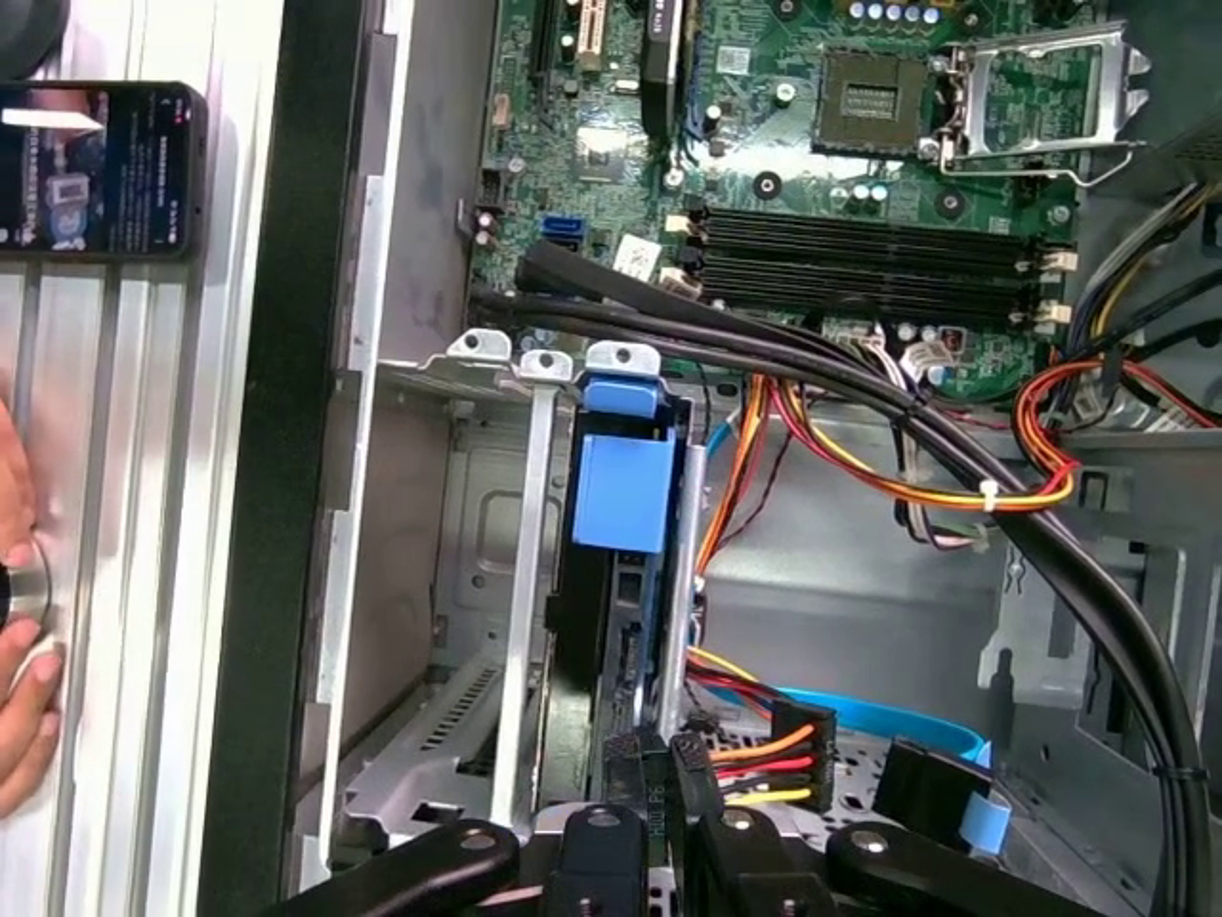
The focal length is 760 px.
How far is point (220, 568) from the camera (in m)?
0.348
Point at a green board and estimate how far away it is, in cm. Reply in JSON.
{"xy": [753, 56], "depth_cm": 31.1}
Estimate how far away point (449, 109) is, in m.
0.279
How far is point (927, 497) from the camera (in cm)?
23.0
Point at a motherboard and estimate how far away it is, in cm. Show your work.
Position in the image: (732, 151)
Endpoints: (484, 156), (1076, 206)
Size in pixels = √((1076 - 484)² + (206 - 156)²) = 594 px
Physical size ≈ 24.4 cm
Distance from the camera = focal length · physical size / size in pixels = 760 · 24.4 / 594 = 31.2 cm
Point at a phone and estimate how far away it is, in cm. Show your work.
Position in the image: (100, 157)
Endpoints: (103, 83), (103, 260)
Size in pixels = 260 - 83 = 177 px
Physical size ≈ 7.9 cm
Distance from the camera = focal length · physical size / size in pixels = 760 · 7.9 / 177 = 33.9 cm
